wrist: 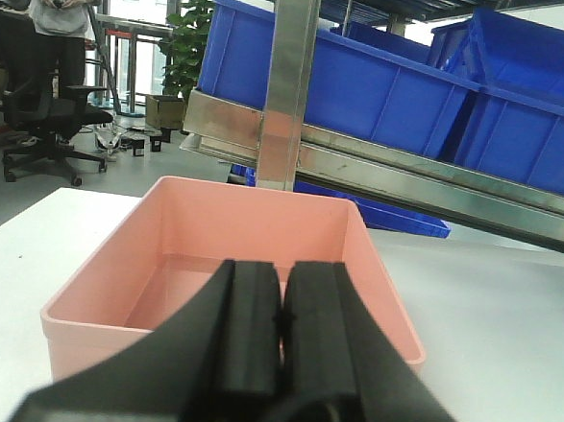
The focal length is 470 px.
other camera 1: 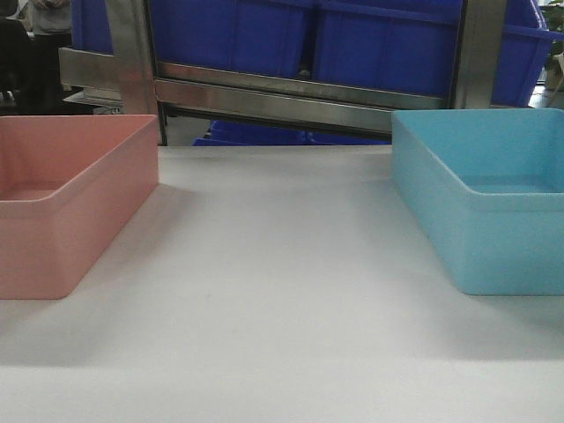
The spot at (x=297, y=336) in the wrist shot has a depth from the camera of 8.5 centimeters.
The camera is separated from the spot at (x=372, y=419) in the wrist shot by 6.4 centimeters.
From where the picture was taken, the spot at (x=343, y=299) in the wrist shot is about 9.7 centimeters away.
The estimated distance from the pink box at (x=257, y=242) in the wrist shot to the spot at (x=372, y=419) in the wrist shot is 51.4 centimeters.
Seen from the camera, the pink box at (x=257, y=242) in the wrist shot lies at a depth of 57.6 centimeters.
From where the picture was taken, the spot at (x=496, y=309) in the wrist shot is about 61.5 centimeters away.
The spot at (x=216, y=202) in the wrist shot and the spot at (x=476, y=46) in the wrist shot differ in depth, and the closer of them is the spot at (x=216, y=202) in the wrist shot.
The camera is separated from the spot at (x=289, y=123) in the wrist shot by 73.9 centimeters.
